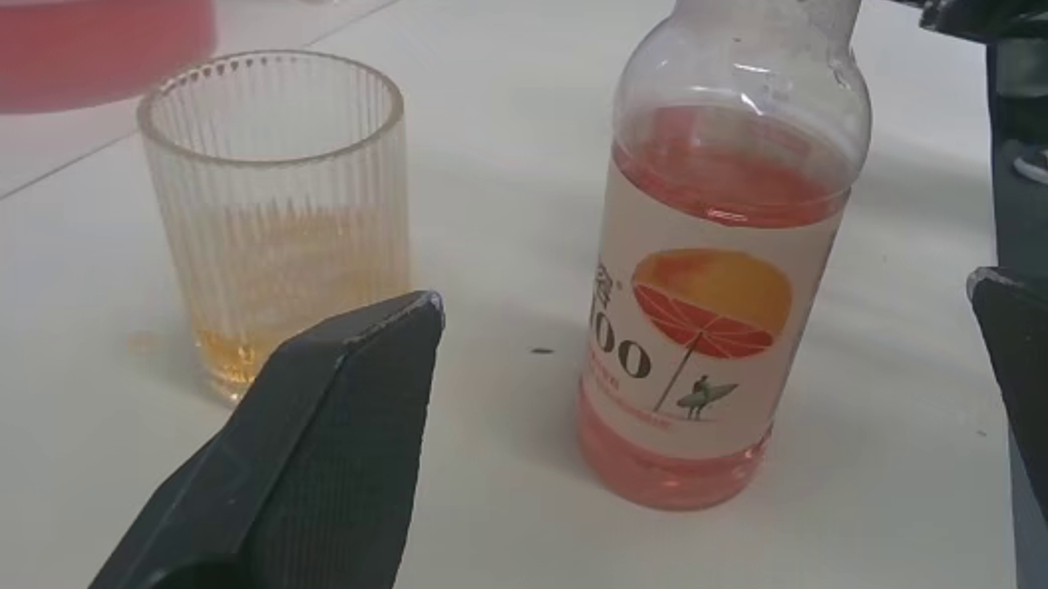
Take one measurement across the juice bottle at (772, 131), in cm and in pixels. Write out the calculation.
True size: about 5.9 cm
Endpoints: (616, 108), (866, 146)
Apparent size = sqrt((866 - 616)^2 + (146 - 108)^2) = 253 px
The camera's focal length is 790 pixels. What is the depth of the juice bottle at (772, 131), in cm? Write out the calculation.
Distance from the camera = focal length * true size / apparent size = 790 * 5.9 / 253 = 18.4 cm
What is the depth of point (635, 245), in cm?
19.6
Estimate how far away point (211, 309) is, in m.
0.227
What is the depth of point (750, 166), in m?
0.178
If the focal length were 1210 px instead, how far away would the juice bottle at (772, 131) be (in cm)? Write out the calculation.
Distance from the camera = focal length * true size / apparent size = 1210 * 5.9 / 253 = 28.2 cm
